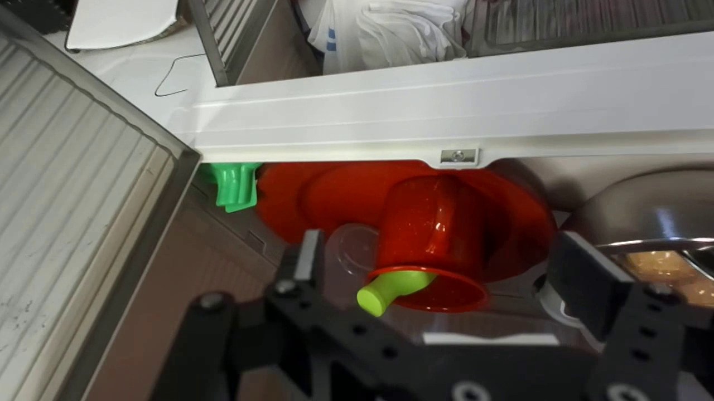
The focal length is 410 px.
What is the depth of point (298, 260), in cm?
13.4
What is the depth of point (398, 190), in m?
0.320
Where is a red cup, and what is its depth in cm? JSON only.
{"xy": [432, 226], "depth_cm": 28.2}
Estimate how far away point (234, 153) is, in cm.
29.1
